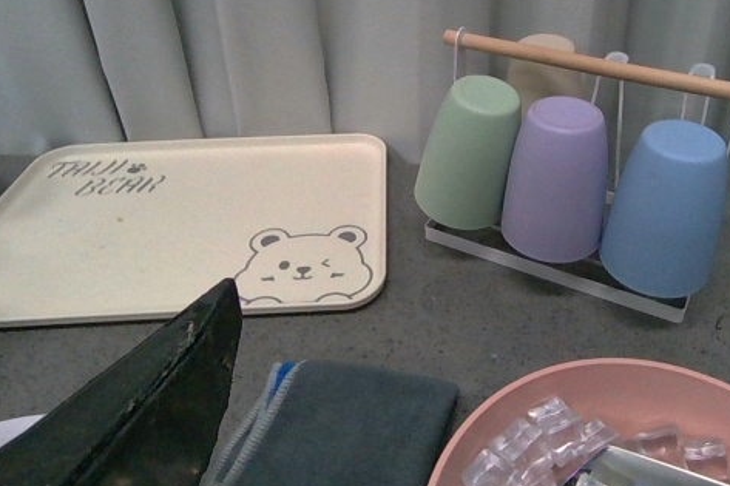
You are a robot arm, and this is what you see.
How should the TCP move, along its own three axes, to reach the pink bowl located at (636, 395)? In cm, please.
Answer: 10.0 centimeters to the right, then 19.8 centimeters down, then 13.9 centimeters forward
